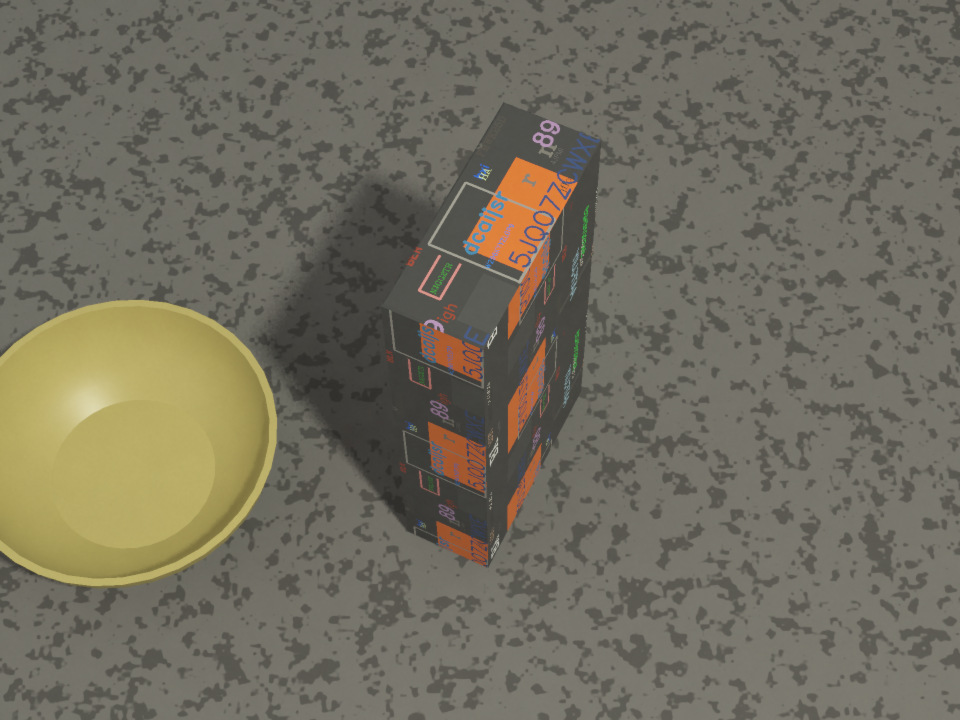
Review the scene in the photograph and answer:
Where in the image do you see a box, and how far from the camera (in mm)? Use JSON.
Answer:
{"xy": [492, 330], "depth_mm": 550}

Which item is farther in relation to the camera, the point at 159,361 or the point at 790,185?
the point at 790,185

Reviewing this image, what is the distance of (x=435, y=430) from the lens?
615 mm

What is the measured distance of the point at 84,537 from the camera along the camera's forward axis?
0.708 meters

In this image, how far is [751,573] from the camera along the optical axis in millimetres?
702

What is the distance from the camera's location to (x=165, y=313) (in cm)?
72.3

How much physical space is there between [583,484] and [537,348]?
0.115 metres

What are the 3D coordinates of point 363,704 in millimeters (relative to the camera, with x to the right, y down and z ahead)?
(-45, 132, 678)

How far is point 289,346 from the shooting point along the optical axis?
29.69 inches

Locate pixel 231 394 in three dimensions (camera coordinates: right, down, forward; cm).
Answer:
(-10.2, 1.4, 72.5)

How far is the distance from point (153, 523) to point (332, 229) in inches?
6.21

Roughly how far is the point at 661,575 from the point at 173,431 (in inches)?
8.22

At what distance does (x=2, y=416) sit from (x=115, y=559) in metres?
0.076

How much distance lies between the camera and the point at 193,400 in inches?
28.89

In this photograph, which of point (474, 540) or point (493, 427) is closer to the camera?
point (493, 427)

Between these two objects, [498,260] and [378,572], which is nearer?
[498,260]

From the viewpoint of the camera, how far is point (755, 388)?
29.20 inches

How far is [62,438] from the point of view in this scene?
2.392 feet
